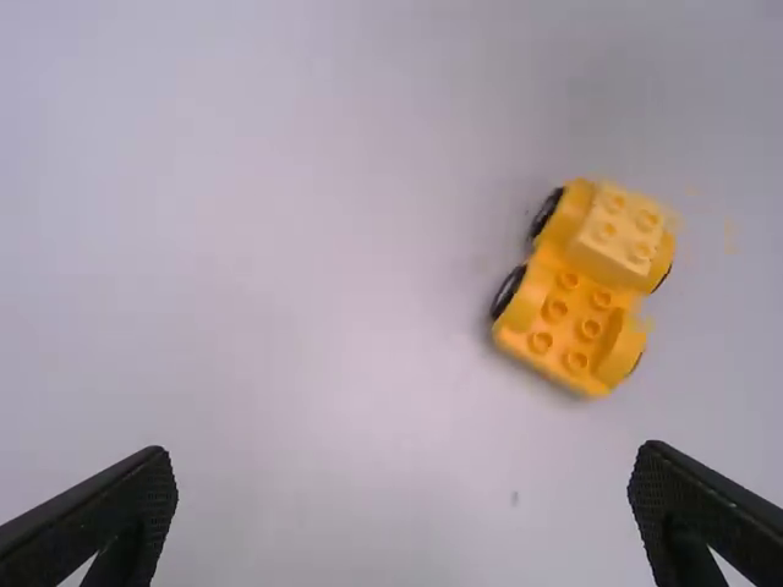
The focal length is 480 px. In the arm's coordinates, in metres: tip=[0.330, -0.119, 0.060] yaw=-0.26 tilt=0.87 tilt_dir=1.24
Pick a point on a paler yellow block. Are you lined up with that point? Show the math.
Paler yellow block: at (624, 231)
Going straight down, the gripper lands at: (381, 487)
Error right in the picture ≈ 0.096 m
Error up in the picture ≈ 0.097 m
Picture right, in the arm's axes = (cos(yaw), sin(yaw)) = (cos(-0.26), sin(-0.26)) = (0.966, -0.257)
Picture up, in the arm's axes = (-sin(yaw), cos(yaw)) = (0.257, 0.966)
Move = error right * picture right + error up * picture up = 0.096 * (0.966, -0.257) + 0.097 * (0.257, 0.966) = (0.118, 0.069) m
Goal = tip + move = (0.330, -0.119) + (0.118, 0.069) = (0.448, -0.050) m
Distance to move = sqrt(0.118^2 + 0.069^2) = 0.137 m
Lined up (within 0.02 m)? 0.137 >= 0.02, so no
